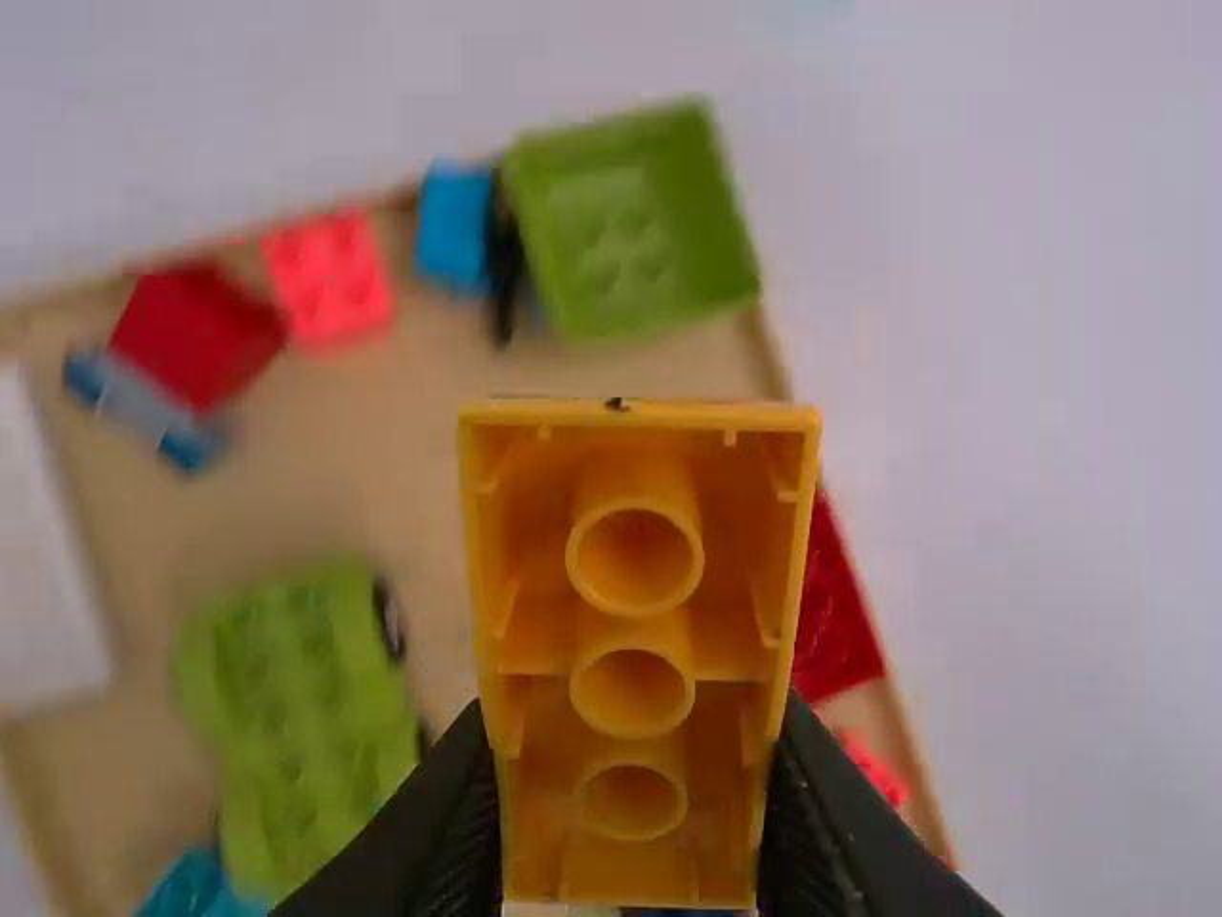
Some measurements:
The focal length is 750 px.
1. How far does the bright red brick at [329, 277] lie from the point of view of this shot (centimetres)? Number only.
22.6
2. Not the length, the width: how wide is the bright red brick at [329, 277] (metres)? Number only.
0.034
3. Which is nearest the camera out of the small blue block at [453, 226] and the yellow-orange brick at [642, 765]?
yellow-orange brick
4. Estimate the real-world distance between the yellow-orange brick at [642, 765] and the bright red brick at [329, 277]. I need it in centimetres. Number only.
19.2
